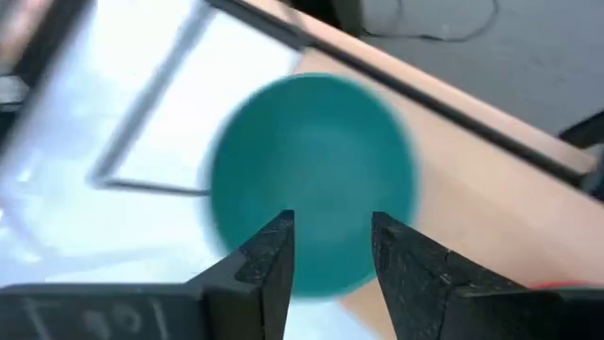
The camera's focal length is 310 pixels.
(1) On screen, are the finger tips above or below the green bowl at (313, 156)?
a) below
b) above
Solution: a
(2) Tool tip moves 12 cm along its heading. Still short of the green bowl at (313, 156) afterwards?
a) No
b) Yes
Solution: b
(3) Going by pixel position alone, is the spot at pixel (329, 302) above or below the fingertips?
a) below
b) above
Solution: a
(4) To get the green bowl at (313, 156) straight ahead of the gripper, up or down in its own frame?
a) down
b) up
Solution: a
